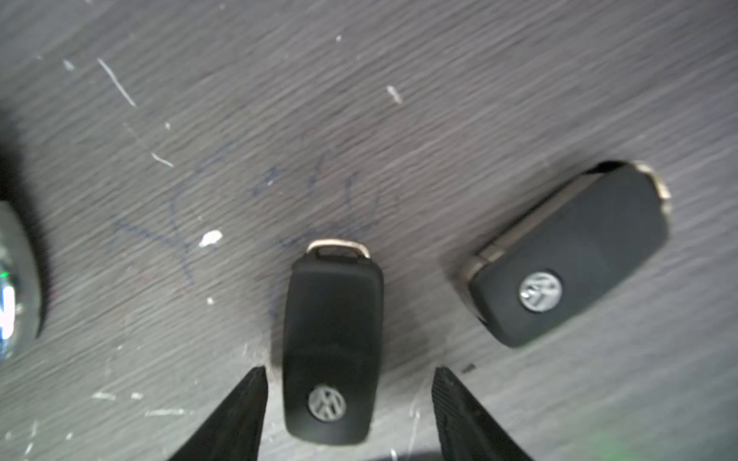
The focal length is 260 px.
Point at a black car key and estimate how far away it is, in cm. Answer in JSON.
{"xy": [331, 342], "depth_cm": 7.9}
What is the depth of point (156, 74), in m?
0.084
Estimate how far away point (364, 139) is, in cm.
8.7
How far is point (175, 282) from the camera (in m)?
0.096
